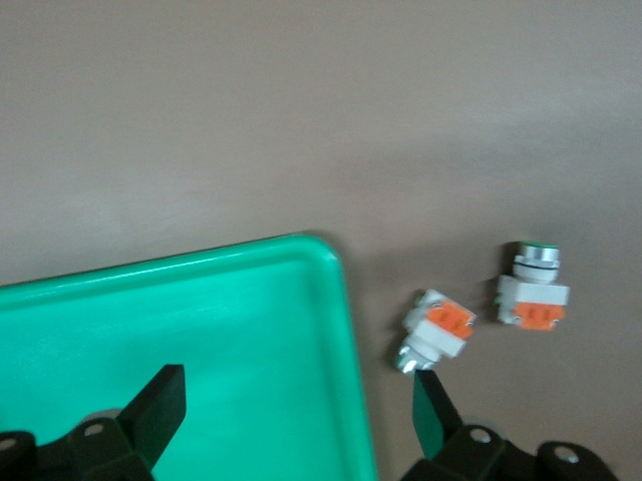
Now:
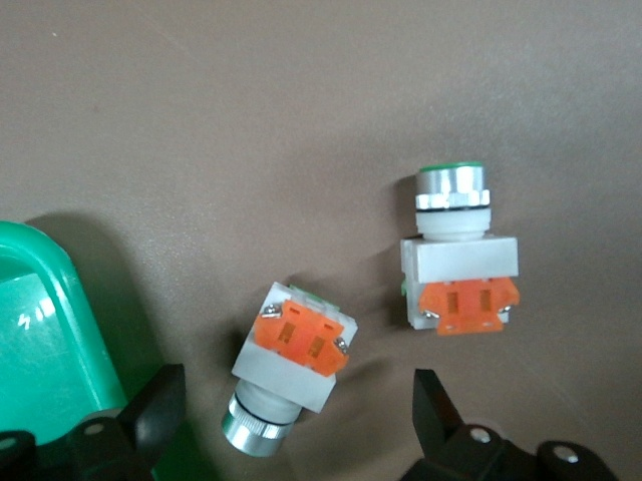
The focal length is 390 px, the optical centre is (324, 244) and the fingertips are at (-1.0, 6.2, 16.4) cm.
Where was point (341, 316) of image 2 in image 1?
[468, 311]
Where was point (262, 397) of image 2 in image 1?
[426, 346]
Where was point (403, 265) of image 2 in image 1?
[501, 288]
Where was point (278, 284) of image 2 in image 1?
[437, 290]
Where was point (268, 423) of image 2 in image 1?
[428, 360]
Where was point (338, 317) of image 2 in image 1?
[468, 311]
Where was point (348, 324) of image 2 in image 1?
[473, 315]
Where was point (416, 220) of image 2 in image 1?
[513, 267]
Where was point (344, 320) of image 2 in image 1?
[471, 313]
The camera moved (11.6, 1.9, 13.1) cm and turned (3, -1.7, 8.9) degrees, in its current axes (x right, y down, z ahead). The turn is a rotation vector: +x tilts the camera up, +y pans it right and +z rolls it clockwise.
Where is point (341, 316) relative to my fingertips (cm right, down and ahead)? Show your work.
Match in image 1: (468, 311)
Lens distortion: small
Without the rotation = (468, 311) rotated by (-3, 1.7, -8.9) degrees = (493, 308)
Shift in x = 493 - 341 = 152 px
Pixels from centre = 493 - 324 = 169 px
Depth = (focal length · move right - pixels from centre · move ahead) / shift = (390 · 11.6 - 169 · 13.1) / 152 = (4524 - 2213.9) / 152 = 2310.1 / 152 = 15.2 cm
Right of the camera = (x - centre x) · depth / focal length = (341 - 324) · 15.2 / 390 = 0.7 cm
Down from the camera = (y - centre y) · depth / focal length = (316 - 244) · 15.2 / 390 = 2.8 cm
From the fingertips = (right, down, depth) - fingertips = (0.7, 2.8, 15.2) - (-1.0, 6.2, 16.4) = (1.7, -3.4, -1.2) cm
Between the fingers? no
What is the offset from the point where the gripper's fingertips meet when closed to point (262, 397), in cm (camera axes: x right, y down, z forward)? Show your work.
Match in image 1: (426, 346)
Lens distortion: small
Without the rotation = (426, 346) rotated by (-3, 1.7, -8.9) degrees = (457, 351)
Shift in x = 457 - 262 = 195 px
Pixels from centre = 457 - 324 = 133 px
Depth = (focal length · move right - pixels from centre · move ahead) / shift = (390 · 11.6 - 133 · 13.1) / 195 = (4524 - 1742.3) / 195 = 2781.7 / 195 = 14.3 cm
Right of the camera = (x - centre x) · depth / focal length = (262 - 324) · 14.3 / 390 = -2.3 cm
Down from the camera = (y - centre y) · depth / focal length = (397 - 244) · 14.3 / 390 = 5.6 cm
From the fingertips = (right, down, depth) - fingertips = (-2.3, 5.6, 14.3) - (-1.0, 6.2, 16.4) = (-1.3, -0.6, -2.1) cm
Between the fingers? yes
